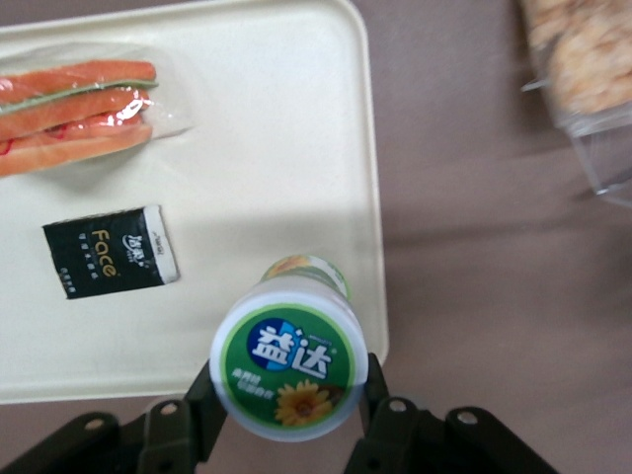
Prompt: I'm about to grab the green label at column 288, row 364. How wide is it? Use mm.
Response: ~44 mm

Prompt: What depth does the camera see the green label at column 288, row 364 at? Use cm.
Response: ~12.7 cm

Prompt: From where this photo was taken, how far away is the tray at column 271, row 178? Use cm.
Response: ~26.2 cm

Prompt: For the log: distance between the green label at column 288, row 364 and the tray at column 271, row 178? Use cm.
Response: ~16.1 cm

